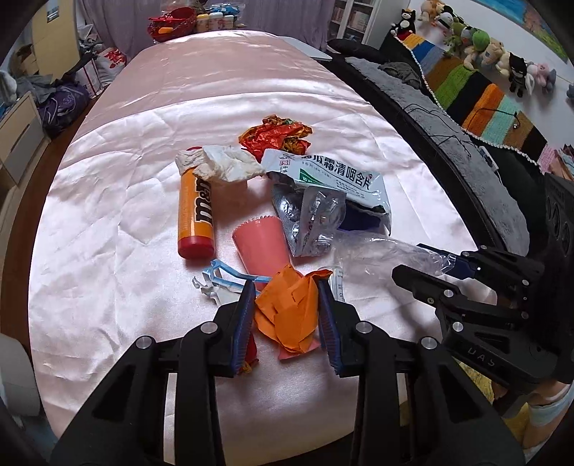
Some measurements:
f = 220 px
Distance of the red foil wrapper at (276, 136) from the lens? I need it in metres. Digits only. 0.196
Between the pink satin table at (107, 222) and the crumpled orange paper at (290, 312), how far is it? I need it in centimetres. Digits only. 18.4
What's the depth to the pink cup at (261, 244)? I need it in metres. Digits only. 0.138
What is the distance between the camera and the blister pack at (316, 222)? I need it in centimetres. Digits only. 15.0
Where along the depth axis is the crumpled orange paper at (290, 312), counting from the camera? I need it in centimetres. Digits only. 11.0
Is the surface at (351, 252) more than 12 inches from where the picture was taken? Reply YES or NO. NO.
